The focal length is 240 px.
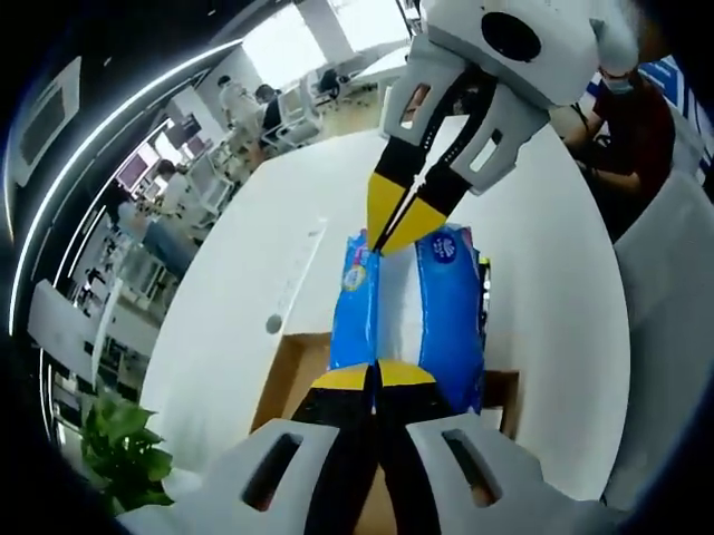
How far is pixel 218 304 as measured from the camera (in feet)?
1.664

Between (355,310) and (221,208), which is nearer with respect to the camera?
(355,310)

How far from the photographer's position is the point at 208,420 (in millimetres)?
320

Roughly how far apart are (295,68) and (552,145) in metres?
5.341

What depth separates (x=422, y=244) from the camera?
0.147 metres

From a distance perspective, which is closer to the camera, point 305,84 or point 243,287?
point 243,287

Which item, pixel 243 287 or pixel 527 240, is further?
pixel 243 287

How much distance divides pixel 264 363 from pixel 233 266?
0.321m

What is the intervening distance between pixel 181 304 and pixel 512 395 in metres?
0.867

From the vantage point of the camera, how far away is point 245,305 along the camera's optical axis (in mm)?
464

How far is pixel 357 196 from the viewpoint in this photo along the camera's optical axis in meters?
0.529

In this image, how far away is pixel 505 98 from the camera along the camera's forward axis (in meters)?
0.081

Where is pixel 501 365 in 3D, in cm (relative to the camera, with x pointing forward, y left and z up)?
(23.8, -16.7, -13.2)

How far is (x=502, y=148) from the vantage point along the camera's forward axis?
3.73 inches

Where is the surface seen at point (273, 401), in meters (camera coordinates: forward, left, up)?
(0.281, 0.137, -0.210)

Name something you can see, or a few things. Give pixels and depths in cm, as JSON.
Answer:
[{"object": "white round table", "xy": [257, 268], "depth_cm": 52.2}, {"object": "open cardboard shoe box", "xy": [288, 373], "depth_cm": 31.0}, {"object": "soft blue-and-white tissue pack", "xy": [451, 318], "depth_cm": 12.3}]

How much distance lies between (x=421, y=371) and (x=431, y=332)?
0.032 metres

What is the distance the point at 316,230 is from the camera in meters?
0.514
